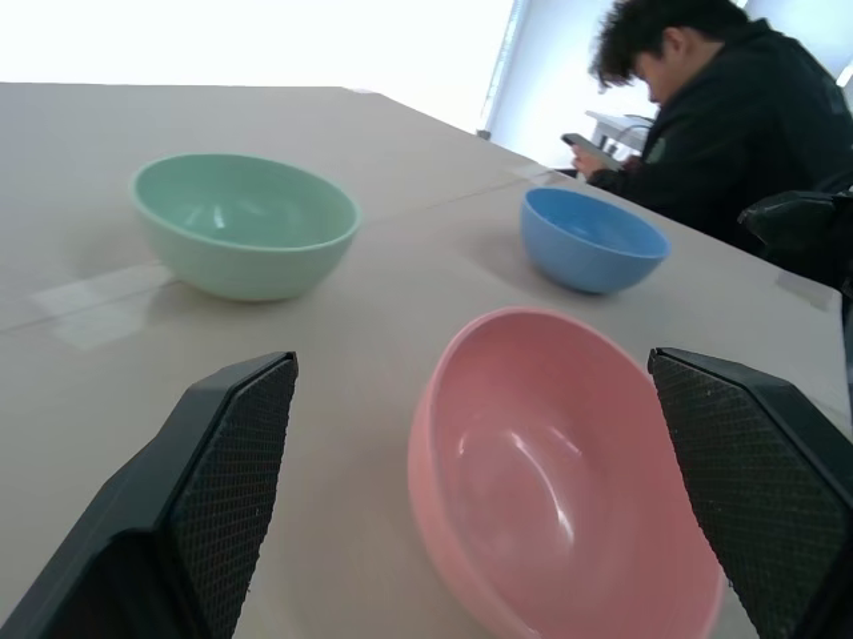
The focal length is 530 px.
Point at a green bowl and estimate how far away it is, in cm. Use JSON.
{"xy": [253, 229], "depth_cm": 35.9}
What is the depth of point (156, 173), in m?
0.306
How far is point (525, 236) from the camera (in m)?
0.456
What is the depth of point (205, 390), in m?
0.076
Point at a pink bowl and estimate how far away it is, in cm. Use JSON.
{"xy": [557, 525], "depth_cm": 22.9}
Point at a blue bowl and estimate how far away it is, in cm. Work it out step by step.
Position in the image: (593, 246)
Edge pixels: (521, 222), (655, 267)
Size in the image = sqrt((655 - 521)^2 + (267 - 222)^2) = 141 px
Actual size ≈ 11.5 cm
Distance = focal length * actual size / size in the image = 530 * 11.5 / 141 = 43.2 cm
